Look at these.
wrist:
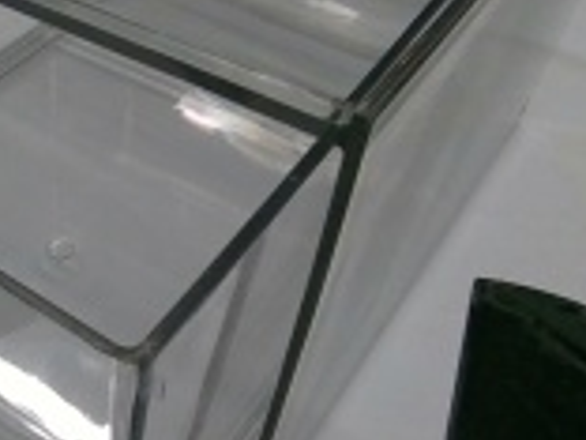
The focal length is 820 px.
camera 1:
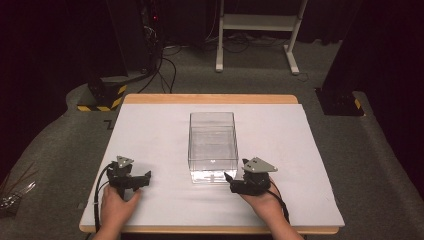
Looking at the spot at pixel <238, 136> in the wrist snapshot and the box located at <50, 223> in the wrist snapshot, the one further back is the spot at pixel <238, 136> in the wrist snapshot.
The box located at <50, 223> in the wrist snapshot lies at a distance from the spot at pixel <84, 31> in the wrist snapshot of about 13.8cm.
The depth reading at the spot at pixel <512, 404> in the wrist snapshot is 9.3cm.
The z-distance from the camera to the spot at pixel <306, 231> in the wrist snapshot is 9.3cm.
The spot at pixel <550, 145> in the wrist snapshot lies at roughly 28.5cm from the camera.
